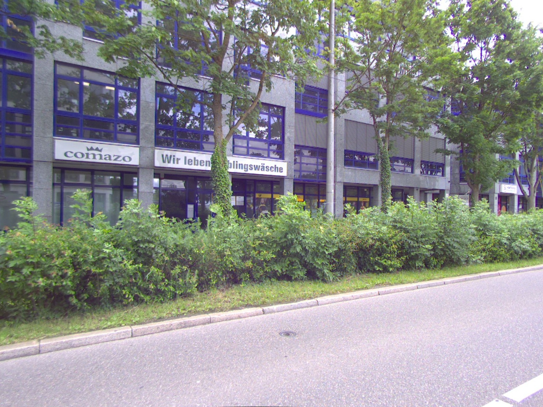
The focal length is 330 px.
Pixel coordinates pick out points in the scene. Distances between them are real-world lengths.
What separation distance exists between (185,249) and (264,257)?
1.54m

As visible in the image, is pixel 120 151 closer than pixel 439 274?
No

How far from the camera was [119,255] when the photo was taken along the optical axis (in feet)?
15.4

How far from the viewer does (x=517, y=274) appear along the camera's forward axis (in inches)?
334

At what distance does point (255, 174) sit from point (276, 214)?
12624mm

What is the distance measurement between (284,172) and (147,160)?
7037mm

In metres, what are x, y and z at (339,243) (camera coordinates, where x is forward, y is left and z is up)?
(6.89, -1.38, -0.78)

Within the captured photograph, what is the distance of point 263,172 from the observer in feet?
57.1

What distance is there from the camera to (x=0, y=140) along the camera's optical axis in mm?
11959

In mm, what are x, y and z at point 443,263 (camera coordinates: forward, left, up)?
(9059, -4563, -1533)

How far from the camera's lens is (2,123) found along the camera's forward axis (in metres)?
12.0

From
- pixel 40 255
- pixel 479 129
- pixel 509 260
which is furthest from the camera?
pixel 479 129

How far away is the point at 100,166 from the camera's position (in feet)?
50.6

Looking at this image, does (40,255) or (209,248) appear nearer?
(40,255)

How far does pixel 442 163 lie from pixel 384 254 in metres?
21.6

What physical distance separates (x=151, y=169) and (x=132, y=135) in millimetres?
2575

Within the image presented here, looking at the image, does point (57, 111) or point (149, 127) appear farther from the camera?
point (149, 127)

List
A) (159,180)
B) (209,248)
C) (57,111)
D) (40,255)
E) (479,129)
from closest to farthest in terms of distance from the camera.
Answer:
(40,255) → (209,248) → (57,111) → (159,180) → (479,129)

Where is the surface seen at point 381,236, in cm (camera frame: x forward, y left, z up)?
(770, -249, -72)

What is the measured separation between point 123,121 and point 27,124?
3389 mm

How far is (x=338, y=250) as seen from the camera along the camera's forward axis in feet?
23.4

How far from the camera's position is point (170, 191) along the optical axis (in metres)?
17.4

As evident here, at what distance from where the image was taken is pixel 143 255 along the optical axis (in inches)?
196
